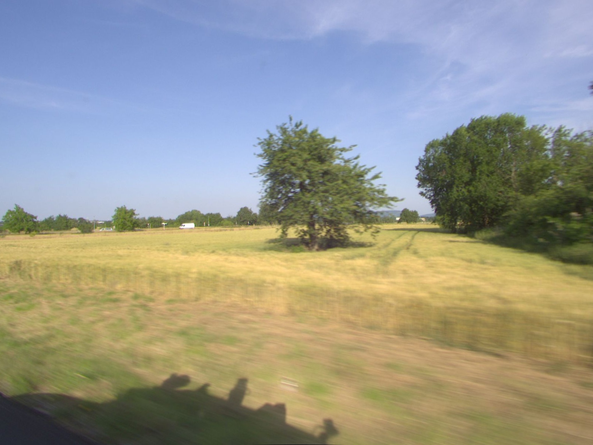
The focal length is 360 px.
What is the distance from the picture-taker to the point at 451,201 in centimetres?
4978

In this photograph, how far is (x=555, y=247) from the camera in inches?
594

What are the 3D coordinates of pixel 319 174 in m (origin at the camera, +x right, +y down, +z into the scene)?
(1.67, -3.31, 26.33)

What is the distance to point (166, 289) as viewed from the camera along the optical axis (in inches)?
359

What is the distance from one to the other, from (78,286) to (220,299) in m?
5.36

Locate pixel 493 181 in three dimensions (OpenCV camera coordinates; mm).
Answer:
(25090, -5000, 46525)

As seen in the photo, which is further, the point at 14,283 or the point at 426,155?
the point at 426,155

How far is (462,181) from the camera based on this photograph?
46590mm

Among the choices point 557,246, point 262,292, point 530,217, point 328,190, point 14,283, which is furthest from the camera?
point 530,217

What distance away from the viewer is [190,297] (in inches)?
341

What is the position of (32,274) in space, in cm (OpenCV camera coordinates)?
(-920, 174, 1261)

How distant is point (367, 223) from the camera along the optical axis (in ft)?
85.6

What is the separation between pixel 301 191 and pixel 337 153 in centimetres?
413

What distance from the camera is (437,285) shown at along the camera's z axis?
7.30 metres

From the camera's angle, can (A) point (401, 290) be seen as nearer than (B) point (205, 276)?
Yes

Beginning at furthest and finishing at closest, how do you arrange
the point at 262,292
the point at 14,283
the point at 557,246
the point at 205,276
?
1. the point at 557,246
2. the point at 14,283
3. the point at 205,276
4. the point at 262,292

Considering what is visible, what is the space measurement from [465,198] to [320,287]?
46374mm

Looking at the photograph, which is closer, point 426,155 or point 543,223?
point 543,223

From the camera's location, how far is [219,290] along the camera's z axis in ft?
26.8

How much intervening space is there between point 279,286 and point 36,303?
15.7ft

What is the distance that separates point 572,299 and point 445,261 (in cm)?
679

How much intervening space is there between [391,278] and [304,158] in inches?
549

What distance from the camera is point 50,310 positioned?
6.80m
